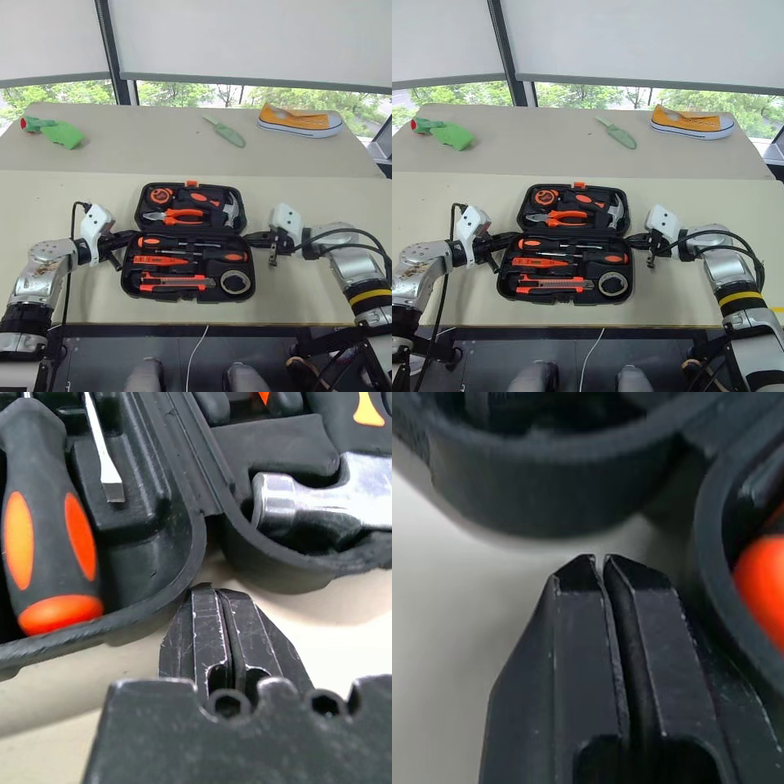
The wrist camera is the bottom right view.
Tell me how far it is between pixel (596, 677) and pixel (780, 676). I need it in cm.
2.1 cm.

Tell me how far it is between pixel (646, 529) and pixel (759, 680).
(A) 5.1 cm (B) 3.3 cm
(A)

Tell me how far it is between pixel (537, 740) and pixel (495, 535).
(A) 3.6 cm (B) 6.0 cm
(B)

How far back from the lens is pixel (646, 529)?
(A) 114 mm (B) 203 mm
(A)

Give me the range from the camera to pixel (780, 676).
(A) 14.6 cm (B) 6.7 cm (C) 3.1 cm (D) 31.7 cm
(B)

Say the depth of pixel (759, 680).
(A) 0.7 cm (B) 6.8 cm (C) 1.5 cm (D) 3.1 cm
(B)

